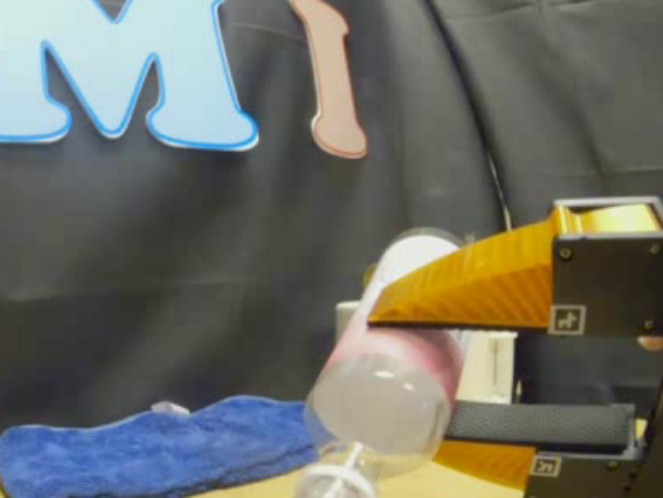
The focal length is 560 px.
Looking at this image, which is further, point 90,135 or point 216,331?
point 216,331

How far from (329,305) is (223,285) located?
0.191m

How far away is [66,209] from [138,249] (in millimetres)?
99

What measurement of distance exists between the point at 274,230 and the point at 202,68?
260 millimetres

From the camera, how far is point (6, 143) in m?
0.496

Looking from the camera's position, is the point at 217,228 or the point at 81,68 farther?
the point at 217,228

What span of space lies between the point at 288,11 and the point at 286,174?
1.083ft

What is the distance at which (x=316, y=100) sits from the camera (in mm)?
851

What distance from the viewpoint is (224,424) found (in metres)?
0.579

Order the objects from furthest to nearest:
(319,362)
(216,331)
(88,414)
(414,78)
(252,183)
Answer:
(414,78)
(319,362)
(252,183)
(216,331)
(88,414)

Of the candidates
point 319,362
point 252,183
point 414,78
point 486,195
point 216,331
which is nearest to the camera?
point 216,331

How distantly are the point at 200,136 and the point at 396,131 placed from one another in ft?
1.445

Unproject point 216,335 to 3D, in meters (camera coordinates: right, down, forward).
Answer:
(-0.141, 0.120, 0.662)

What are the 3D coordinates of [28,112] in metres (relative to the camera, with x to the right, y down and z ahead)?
(-0.312, -0.178, 0.517)

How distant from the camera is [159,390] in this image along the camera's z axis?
603mm

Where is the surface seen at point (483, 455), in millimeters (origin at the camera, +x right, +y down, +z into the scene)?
(81, 98, 236)

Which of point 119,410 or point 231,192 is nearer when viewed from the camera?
point 119,410

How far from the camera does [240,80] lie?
74.1 cm

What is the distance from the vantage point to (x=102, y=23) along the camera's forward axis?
23.60 inches

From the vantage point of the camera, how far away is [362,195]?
886 millimetres

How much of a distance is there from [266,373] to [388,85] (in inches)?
24.77

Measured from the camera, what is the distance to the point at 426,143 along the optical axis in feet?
3.406

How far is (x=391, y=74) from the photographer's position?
1019 mm
